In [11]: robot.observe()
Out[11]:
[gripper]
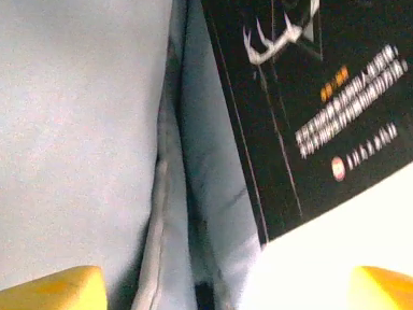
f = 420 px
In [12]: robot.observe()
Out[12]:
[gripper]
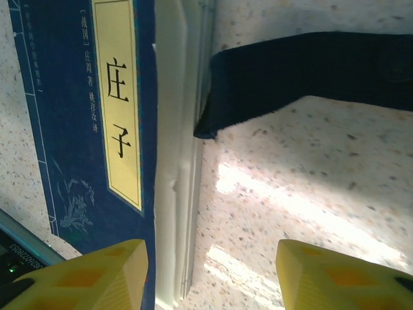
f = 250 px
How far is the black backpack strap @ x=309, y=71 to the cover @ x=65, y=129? Measured in 3D, the distance from the black backpack strap @ x=309, y=71 to the cover @ x=65, y=129 is 140 mm.
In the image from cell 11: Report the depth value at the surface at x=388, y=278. Seen from the camera, the surface at x=388, y=278 lies at a depth of 82 mm.
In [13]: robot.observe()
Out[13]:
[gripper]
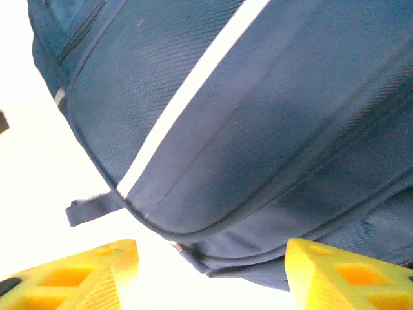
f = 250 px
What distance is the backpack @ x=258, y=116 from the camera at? The distance from the camera to the backpack @ x=258, y=116 comes out to 108 mm.
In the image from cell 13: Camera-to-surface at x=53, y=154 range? The surface at x=53, y=154 is at a depth of 339 mm.
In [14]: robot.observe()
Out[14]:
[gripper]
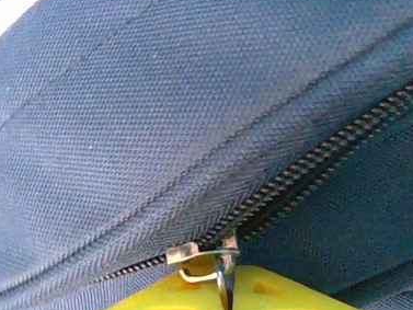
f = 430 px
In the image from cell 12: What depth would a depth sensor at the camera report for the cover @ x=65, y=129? In camera coordinates, the cover @ x=65, y=129 has a depth of 154 mm.
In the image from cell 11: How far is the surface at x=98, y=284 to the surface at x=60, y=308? Straight-line distance, the surface at x=98, y=284 to the surface at x=60, y=308: 17 mm.
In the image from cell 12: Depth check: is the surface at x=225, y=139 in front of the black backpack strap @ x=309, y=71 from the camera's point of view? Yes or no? No.
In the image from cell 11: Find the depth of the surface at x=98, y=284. The estimated depth of the surface at x=98, y=284 from the camera is 90 mm.
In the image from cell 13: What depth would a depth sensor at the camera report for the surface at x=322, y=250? The surface at x=322, y=250 appears at a camera distance of 79 mm.
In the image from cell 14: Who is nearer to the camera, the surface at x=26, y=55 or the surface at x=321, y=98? In the comparison between the surface at x=26, y=55 and the surface at x=321, y=98, the closer to the camera is the surface at x=321, y=98.
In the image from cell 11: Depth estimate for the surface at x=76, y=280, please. The distance from the camera to the surface at x=76, y=280 is 84 mm.
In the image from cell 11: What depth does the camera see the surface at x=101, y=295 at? The photo places the surface at x=101, y=295 at a depth of 93 mm.
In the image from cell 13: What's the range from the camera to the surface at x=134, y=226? The photo places the surface at x=134, y=226 at a depth of 283 mm.
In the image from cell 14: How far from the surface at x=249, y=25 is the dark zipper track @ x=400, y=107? The vector from the dark zipper track @ x=400, y=107 to the surface at x=249, y=25 has a length of 29 mm.
